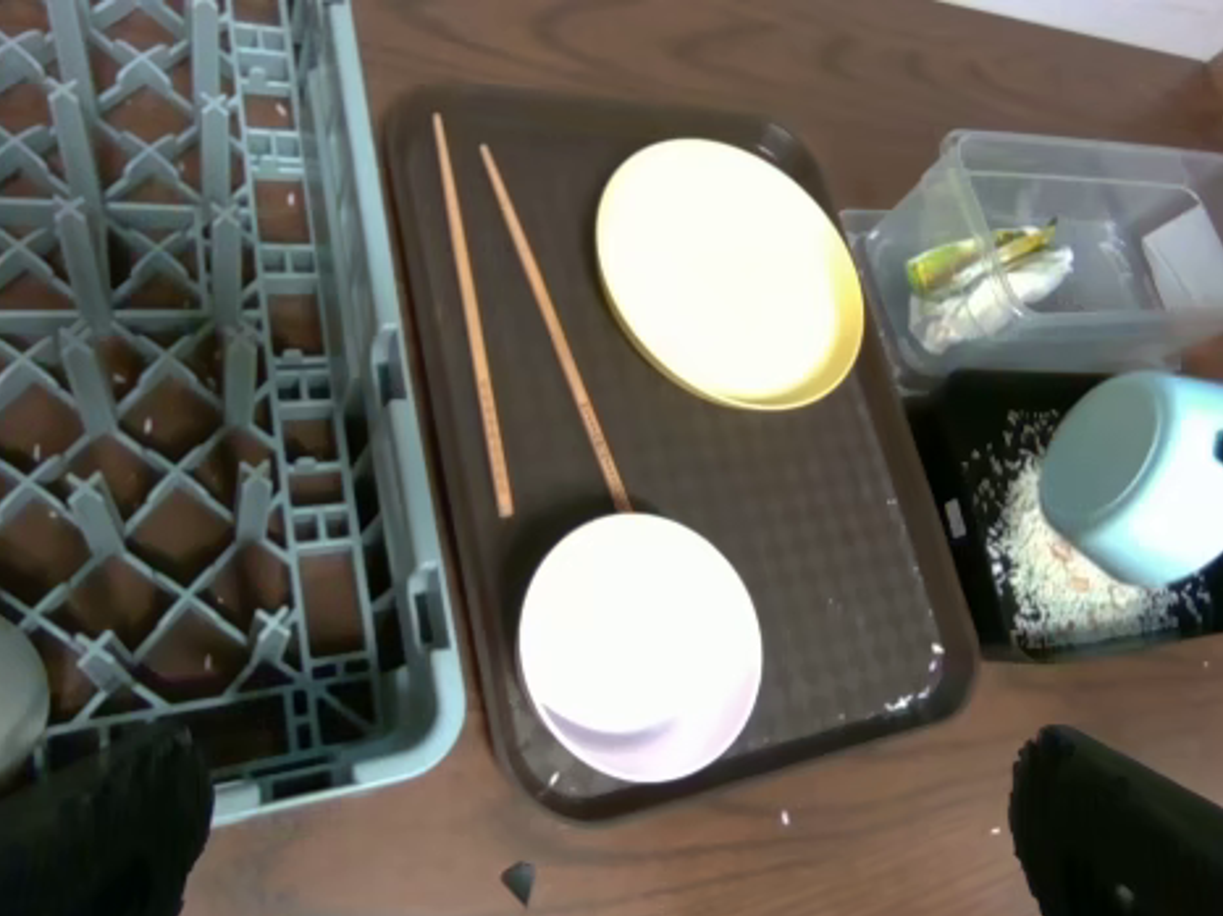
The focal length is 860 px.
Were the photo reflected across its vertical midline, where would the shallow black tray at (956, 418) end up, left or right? left
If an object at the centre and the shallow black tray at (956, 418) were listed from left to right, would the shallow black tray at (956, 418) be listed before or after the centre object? after
